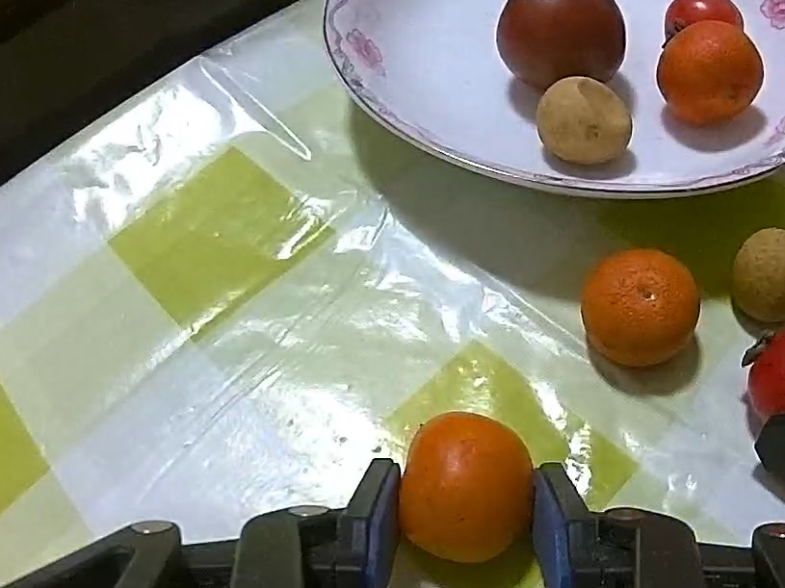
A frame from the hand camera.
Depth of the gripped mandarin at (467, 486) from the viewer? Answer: Approximately 14.0 centimetres.
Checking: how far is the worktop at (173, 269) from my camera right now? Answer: Approximately 20.8 centimetres.
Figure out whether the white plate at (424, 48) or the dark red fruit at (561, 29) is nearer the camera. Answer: The dark red fruit.
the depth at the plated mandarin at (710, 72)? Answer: Approximately 20.6 centimetres.
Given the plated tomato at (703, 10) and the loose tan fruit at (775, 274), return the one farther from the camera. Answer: The plated tomato.
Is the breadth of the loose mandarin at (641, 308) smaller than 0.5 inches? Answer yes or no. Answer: No.
